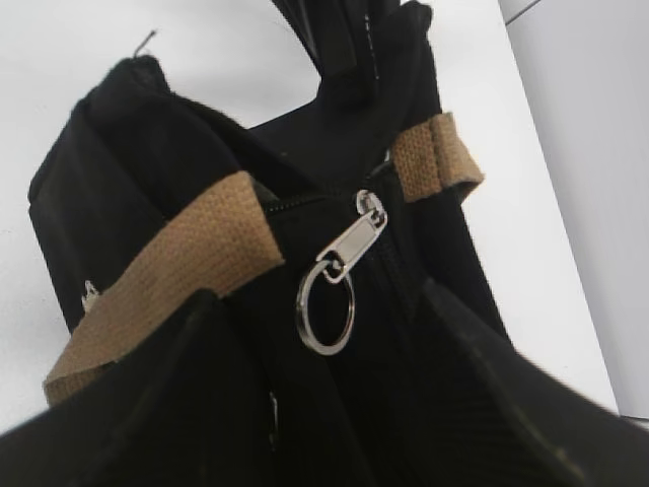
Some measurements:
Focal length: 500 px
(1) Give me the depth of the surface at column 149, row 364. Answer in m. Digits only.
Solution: 0.084
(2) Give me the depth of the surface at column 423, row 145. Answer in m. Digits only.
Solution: 0.173
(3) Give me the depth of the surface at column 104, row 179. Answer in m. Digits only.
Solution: 0.147
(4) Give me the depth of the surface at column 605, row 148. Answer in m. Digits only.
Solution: 0.458
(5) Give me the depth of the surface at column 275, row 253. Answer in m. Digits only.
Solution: 0.122
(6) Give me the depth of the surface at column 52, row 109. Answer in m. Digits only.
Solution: 0.291
